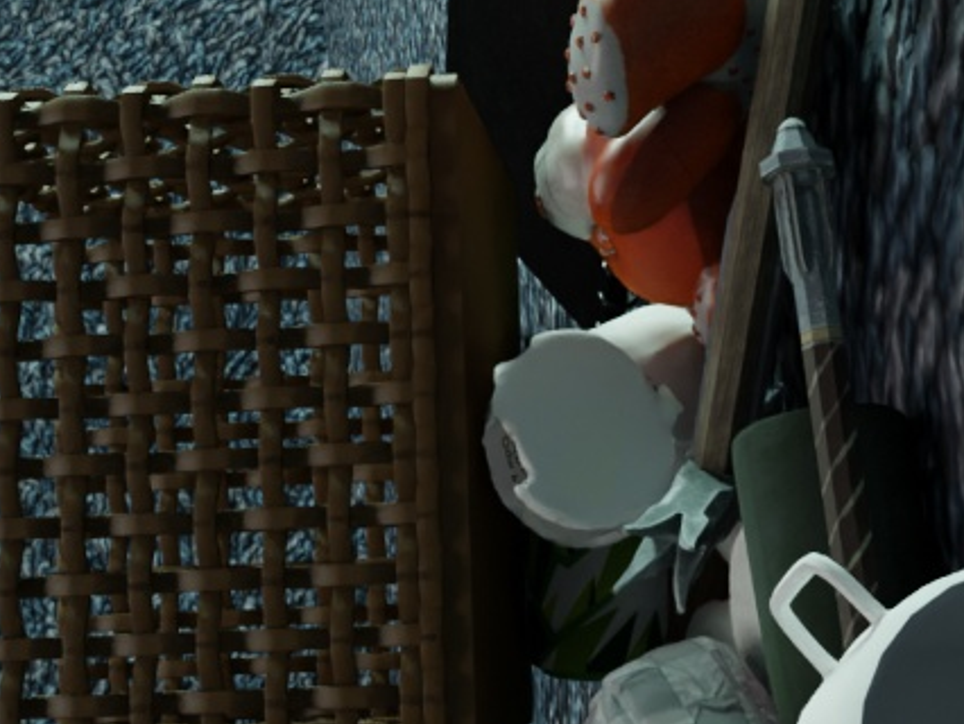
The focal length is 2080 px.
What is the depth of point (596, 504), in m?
0.842
